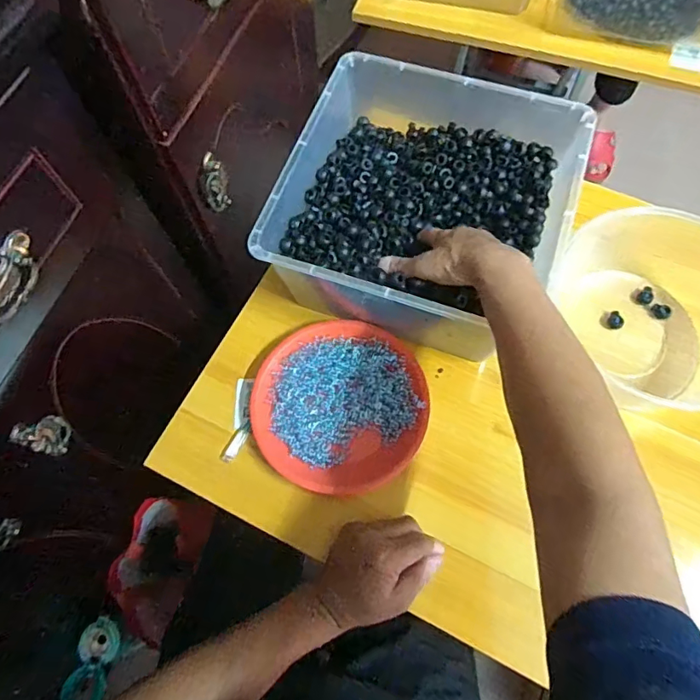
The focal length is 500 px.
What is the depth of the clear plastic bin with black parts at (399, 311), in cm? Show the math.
Opposite edges: (289, 156), (564, 246)
Physical size ≈ 34.3 cm
Size in the image = √((564 - 289)² + (246 - 156)²) = 289 px
Depth = focal length × physical size / size in the image = 500 × 34.3 / 289 = 59.3 cm
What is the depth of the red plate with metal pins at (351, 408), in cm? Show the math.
Opposite edges: (248, 408), (430, 408)
Physical size ≈ 20.7 cm
Size in the image = 430 - 248 = 182 px
Depth = focal length × physical size / size in the image = 500 × 20.7 / 182 = 56.9 cm
